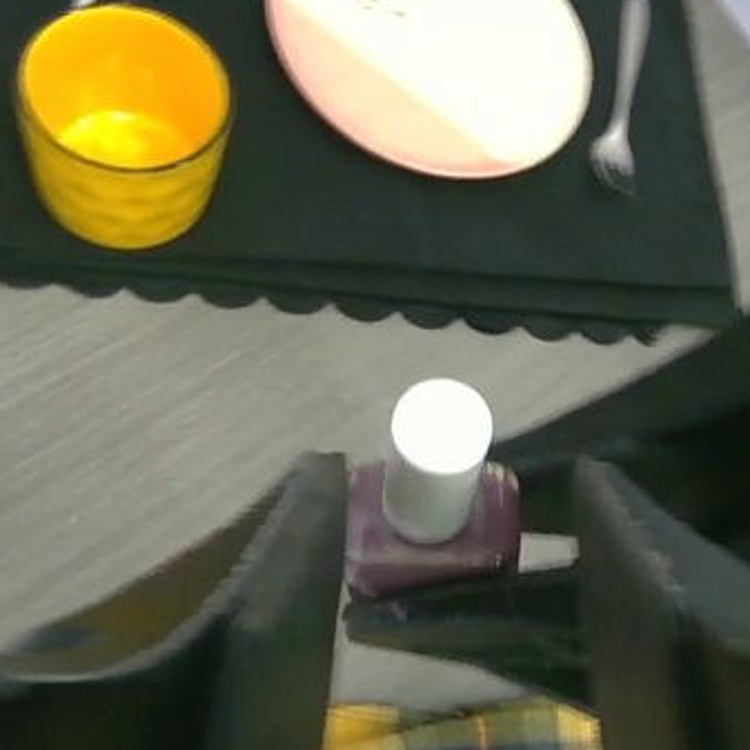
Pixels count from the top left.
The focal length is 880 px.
To fit around the cap, the fingers should spread 1.4 cm.
Of the pair the pink plate and the cap, the one farther out is the pink plate.
Seen from the camera, the nail polish bottle lies at a depth of 14.6 cm.
